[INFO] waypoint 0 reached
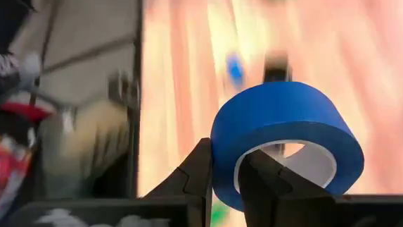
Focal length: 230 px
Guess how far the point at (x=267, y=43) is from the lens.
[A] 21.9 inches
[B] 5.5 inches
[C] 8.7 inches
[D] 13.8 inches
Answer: D
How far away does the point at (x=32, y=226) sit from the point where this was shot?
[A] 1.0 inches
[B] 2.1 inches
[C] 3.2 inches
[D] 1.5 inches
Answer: D
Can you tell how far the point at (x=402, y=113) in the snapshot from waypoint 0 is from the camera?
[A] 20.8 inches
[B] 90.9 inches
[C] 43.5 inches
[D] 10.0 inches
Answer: D
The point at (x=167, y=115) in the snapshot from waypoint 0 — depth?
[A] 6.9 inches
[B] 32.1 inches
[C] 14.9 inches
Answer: C
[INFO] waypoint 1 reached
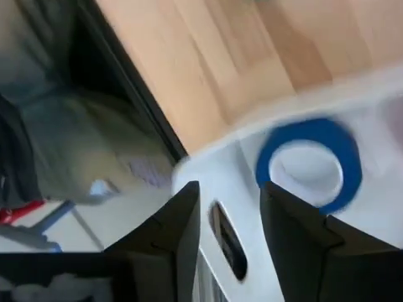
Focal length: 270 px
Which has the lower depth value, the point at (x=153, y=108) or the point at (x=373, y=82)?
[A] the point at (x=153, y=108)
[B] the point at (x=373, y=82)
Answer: B
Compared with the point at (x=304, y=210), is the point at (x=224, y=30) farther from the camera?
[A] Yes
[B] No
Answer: A
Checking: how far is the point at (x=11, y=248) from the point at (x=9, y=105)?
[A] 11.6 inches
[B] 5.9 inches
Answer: A
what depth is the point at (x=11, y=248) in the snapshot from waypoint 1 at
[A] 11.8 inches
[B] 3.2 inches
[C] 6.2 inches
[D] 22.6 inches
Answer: D
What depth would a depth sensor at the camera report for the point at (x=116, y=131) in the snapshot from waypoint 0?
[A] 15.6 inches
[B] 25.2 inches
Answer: B
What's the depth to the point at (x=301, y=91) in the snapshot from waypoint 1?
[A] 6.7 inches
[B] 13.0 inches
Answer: A
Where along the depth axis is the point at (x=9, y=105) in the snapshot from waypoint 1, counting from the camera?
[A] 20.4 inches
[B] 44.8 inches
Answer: A
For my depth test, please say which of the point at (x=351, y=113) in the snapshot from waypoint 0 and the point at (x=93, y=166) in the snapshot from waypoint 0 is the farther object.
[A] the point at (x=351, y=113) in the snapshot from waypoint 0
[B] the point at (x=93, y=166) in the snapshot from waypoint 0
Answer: B
